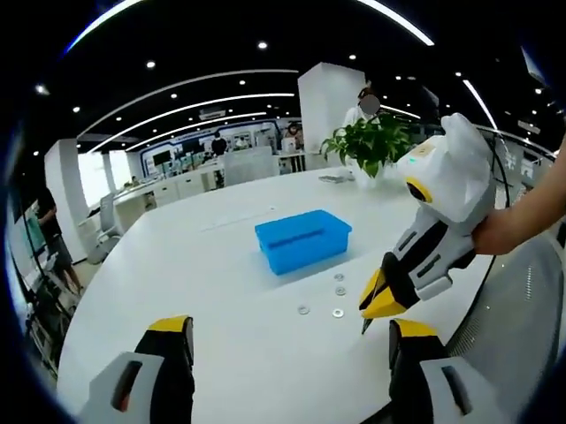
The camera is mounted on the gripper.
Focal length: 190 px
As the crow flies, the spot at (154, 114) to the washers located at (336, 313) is 517.0 cm.
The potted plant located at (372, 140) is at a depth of 59.7 cm.
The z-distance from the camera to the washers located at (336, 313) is 24.1 cm.
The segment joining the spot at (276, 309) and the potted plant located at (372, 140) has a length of 64.6 cm.
